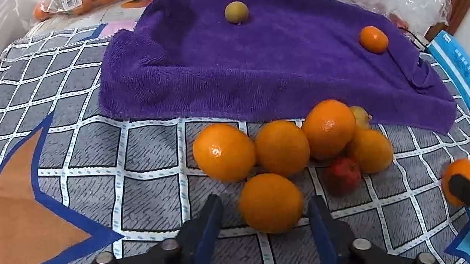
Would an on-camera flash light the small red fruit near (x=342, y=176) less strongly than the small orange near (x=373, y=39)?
no

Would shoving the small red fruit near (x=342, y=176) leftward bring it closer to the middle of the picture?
yes

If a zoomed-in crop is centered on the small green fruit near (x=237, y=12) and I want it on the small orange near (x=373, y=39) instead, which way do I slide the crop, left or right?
right

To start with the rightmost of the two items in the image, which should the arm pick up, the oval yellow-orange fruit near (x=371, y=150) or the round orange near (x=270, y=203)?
the oval yellow-orange fruit

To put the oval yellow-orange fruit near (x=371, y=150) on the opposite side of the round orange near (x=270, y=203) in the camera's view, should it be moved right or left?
left

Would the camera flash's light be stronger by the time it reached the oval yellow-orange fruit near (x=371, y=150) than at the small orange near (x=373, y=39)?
yes

